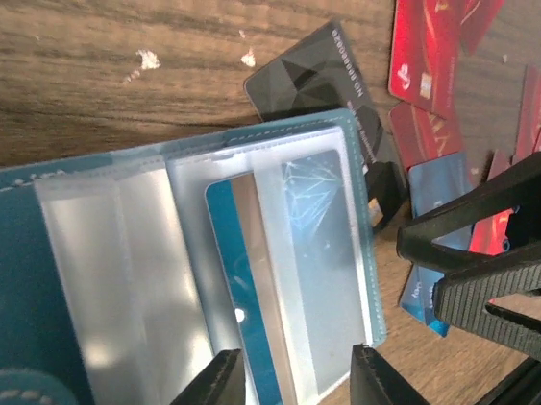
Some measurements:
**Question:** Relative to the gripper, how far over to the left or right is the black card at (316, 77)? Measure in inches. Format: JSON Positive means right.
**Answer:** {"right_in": 0.3}

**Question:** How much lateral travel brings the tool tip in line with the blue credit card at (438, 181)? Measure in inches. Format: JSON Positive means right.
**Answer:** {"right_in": 2.9}

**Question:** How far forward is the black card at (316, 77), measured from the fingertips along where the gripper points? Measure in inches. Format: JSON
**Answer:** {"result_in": 3.2}

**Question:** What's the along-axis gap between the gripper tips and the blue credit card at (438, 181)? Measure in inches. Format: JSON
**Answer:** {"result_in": 4.6}

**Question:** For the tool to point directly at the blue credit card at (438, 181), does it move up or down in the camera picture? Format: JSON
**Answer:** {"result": "up"}

